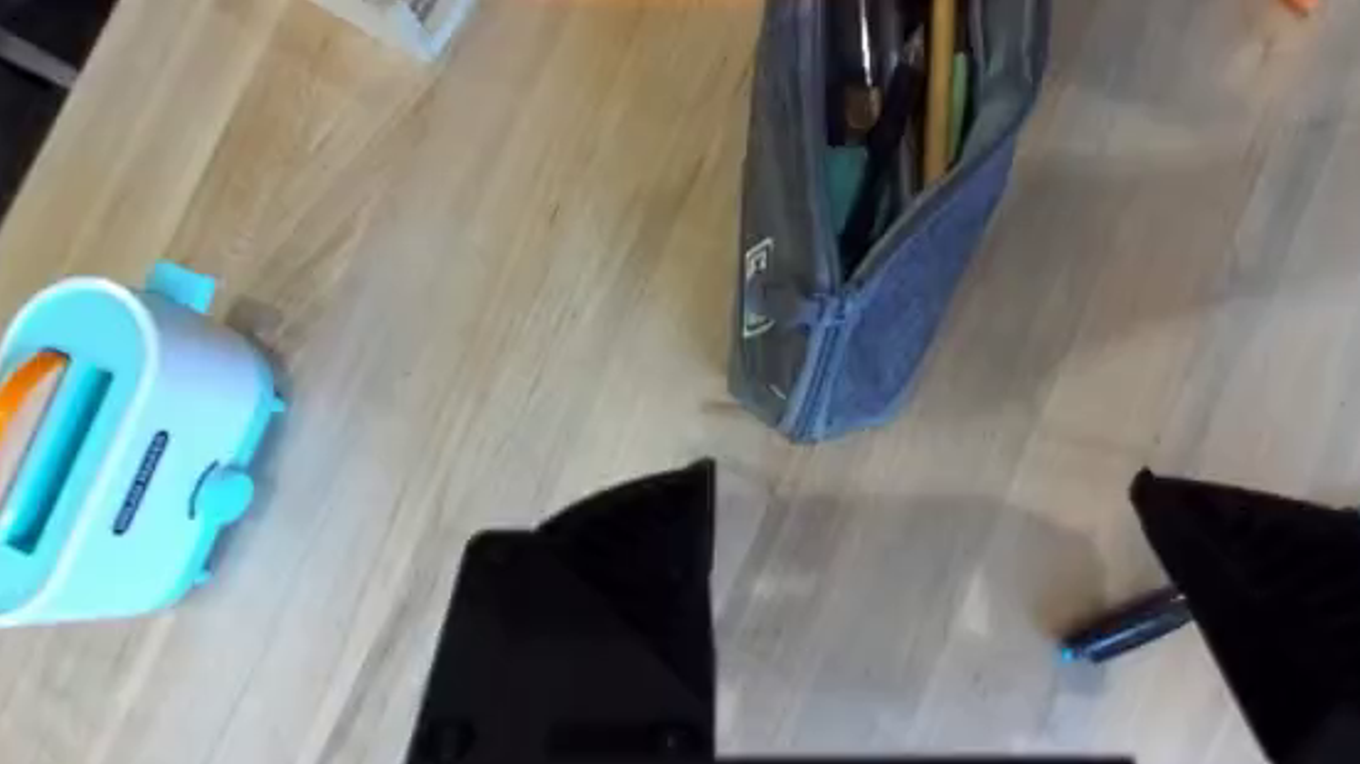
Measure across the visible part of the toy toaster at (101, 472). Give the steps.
Physical size ~ 14.4 cm
Edges: (30, 622), (196, 275)
Apparent size = sqrt((196 - 30)**2 + (622 - 275)**2) = 385 px
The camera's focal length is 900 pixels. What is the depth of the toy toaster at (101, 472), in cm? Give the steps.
Distance from the camera = focal length * physical size / apparent size = 900 * 14.4 / 385 = 33.7 cm
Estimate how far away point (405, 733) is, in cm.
39.9
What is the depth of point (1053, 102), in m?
0.404
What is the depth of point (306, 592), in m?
0.411
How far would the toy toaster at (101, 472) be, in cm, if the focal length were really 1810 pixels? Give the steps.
Distance from the camera = focal length * physical size / apparent size = 1810 * 14.4 / 385 = 67.7 cm
